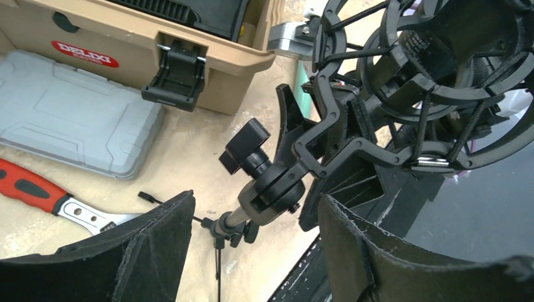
Question: State the lateral offset of the red-handled wrench with respect to the gripper tips. In inches, please.
Answer: left by 11.3 inches

Question: how much left or right till im lined up with the grey plastic case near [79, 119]
In inches, please.
Answer: left by 9.1 inches

Question: Quick one: depth of the grey plastic case? In inches, please.
Answer: 13.1 inches

Question: How far forward until the jaws are level with the red-handled wrench? In inches, please.
Answer: 4.1 inches

